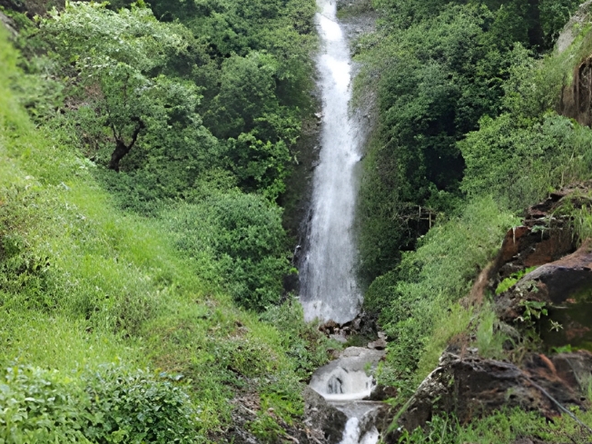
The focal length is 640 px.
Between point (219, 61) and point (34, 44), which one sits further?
point (219, 61)

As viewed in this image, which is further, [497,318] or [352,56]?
[352,56]

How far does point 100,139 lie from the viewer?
16.4m

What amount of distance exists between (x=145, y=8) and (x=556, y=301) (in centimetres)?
1405

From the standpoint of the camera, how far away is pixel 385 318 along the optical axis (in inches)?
596

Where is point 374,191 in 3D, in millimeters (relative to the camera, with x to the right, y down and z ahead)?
(2178, -850, 17900)

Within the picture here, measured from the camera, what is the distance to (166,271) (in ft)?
41.0

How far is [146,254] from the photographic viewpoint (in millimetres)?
12600

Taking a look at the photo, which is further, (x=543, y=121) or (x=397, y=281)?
(x=397, y=281)

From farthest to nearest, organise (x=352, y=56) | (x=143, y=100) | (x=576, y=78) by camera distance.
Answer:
(x=352, y=56)
(x=143, y=100)
(x=576, y=78)

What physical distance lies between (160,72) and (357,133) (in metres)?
6.24

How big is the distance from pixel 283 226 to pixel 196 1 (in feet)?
27.7

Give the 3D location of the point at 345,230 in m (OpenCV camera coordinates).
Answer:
(1.38, 0.24, 18.01)

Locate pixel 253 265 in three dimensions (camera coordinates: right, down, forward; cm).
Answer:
(-98, 101, 1468)

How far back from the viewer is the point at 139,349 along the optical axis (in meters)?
8.49

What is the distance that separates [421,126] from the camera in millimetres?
16812

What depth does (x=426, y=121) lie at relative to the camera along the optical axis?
16760mm

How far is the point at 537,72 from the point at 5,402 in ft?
42.0

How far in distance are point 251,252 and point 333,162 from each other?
552 cm

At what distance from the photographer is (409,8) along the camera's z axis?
2130cm

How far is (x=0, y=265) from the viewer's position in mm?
8365

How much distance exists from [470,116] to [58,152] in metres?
9.88

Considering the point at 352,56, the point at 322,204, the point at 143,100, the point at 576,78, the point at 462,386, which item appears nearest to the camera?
the point at 462,386
